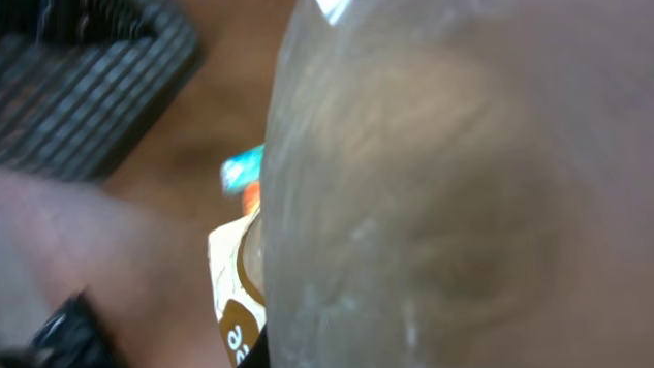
sensor-to-pixel (16,329) distance - 0.54 m.
distance between pixel (218,136) and pixel (93,299) - 0.32 m.
further back: pixel (92,67) or pixel (218,136) - Pixel (218,136).
